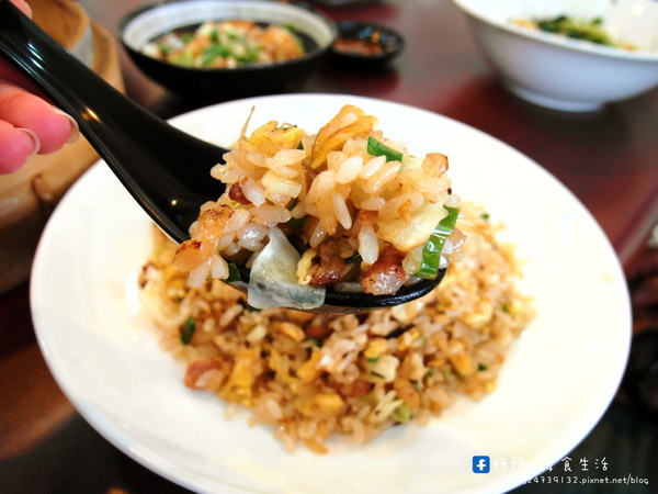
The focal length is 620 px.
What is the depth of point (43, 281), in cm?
21.5
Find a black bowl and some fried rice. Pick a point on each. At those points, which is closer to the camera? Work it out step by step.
Black bowl: pixel (365, 44), depth ≈ 43.4 cm
Fried rice: pixel (344, 349), depth ≈ 22.8 cm
Depths: 22.8 < 43.4
Answer: fried rice
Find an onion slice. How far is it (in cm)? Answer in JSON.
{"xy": [280, 278], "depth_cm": 17.7}
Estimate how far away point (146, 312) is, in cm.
24.0
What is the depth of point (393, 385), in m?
0.234
